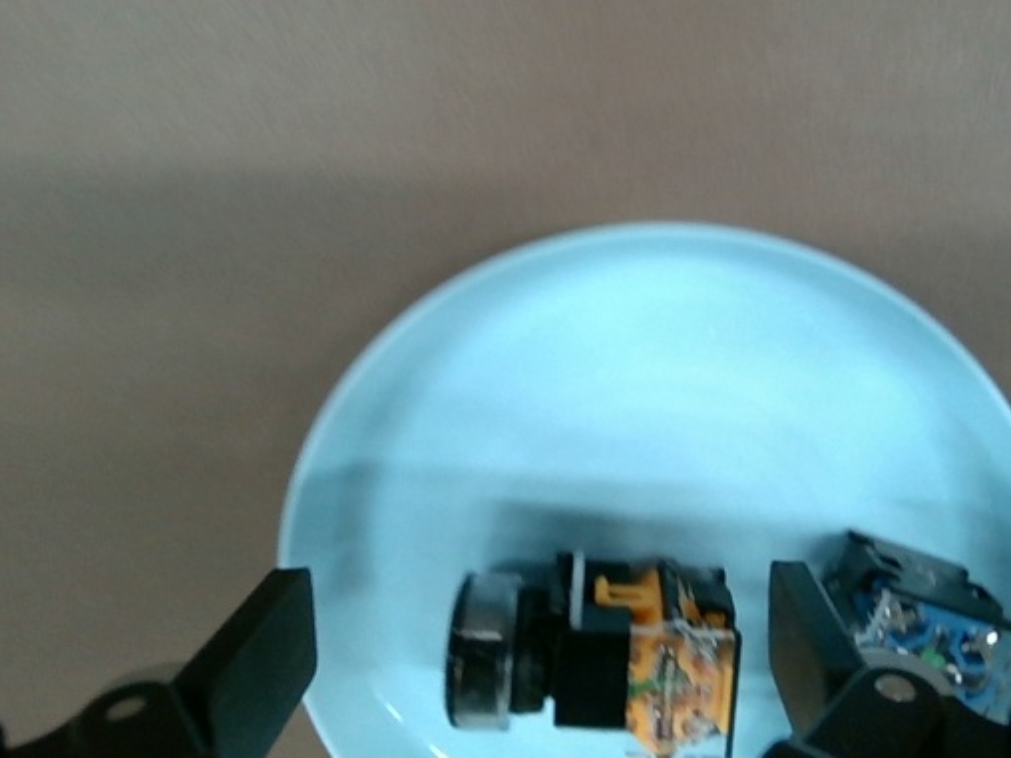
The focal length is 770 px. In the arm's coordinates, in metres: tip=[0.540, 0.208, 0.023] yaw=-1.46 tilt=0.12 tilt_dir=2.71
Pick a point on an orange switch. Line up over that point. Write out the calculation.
Orange switch: pixel (600, 657)
Where the gripper would land: (562, 510)
Gap right in the image ≈ 0.011 m
Gap up in the image ≈ -0.021 m
Image right, in the arm's axes = (cos(yaw), sin(yaw)) = (cos(-1.46), sin(-1.46)) = (0.111, -0.994)
Image up, in the arm's axes = (-sin(yaw), cos(yaw)) = (0.994, 0.111)
Move = gap right * image right + gap up * image up = 0.011 * (0.111, -0.994) + (-0.021) * (0.994, 0.111) = (-0.020, -0.013) m
New position = tip + move = (0.540, 0.208) + (-0.020, -0.013) = (0.520, 0.195) m
Length of the move = sqrt((-0.020)^2 + (-0.013)^2) = 0.024 m
Lined up to begin with (within 0.02 m)? 0.024 >= 0.02, so no
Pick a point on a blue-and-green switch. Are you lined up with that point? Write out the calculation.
Blue-and-green switch: pixel (920, 617)
Where the gripper would land: (562, 510)
Gap right in the image ≈ 0.082 m
Gap up in the image ≈ -0.013 m
Image right, in the arm's axes = (cos(yaw), sin(yaw)) = (cos(-1.46), sin(-1.46)) = (0.111, -0.994)
Image up, in the arm's axes = (-sin(yaw), cos(yaw)) = (0.994, 0.111)
Move = gap right * image right + gap up * image up = 0.082 * (0.111, -0.994) + (-0.013) * (0.994, 0.111) = (-0.004, -0.083) m
New position = tip + move = (0.540, 0.208) + (-0.004, -0.083) = (0.536, 0.125) m
Length of the move = sqrt((-0.004)^2 + (-0.083)^2) = 0.083 m
Lined up (within 0.02 m)? 0.083 >= 0.02, so no
